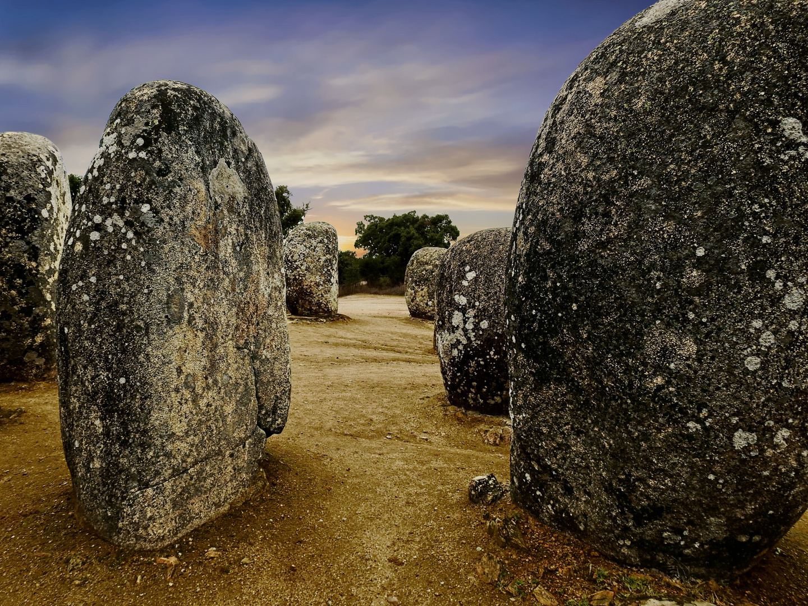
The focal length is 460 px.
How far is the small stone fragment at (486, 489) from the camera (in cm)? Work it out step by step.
Endpoints: (468, 491), (505, 491)
Physical size ~ 22.9 cm
Apparent size = 505 - 468 = 37 px
Distance = focal length * physical size / apparent size = 460 * 22.9 / 37 = 284.7 cm
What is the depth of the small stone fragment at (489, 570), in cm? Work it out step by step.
Endpoints: (488, 553), (488, 583)
Physical size ~ 14.7 cm
Apparent size = 583 - 553 = 30 px
Distance = focal length * physical size / apparent size = 460 * 14.7 / 30 = 225.4 cm
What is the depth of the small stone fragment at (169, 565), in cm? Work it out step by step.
Endpoints: (156, 557), (170, 578)
Physical size ~ 12.7 cm
Apparent size = sqrt((170 - 156)**2 + (578 - 557)**2) = 25 px
Distance = focal length * physical size / apparent size = 460 * 12.7 / 25 = 233.7 cm
